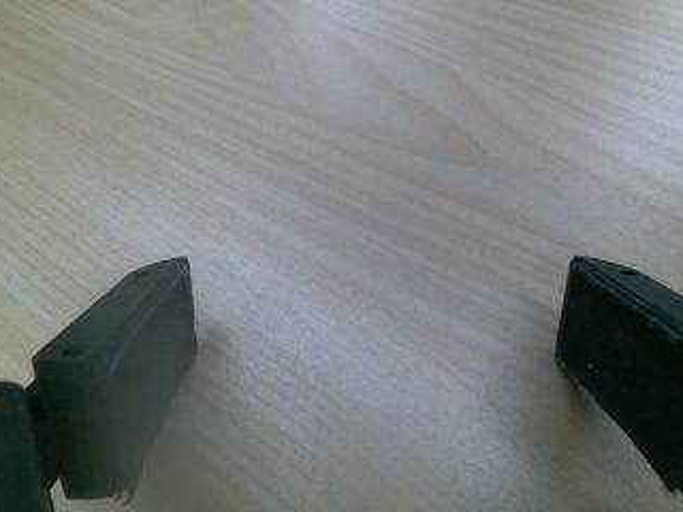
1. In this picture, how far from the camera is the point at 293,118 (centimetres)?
Approx. 13.5 centimetres.
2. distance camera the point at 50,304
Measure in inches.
Approx. 4.3 inches.
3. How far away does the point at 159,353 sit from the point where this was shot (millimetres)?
Approx. 75 millimetres.
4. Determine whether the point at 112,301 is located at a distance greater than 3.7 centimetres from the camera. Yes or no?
Yes.
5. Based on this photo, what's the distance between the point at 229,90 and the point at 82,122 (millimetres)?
Approx. 44 millimetres.
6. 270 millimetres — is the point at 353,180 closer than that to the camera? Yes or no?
Yes.
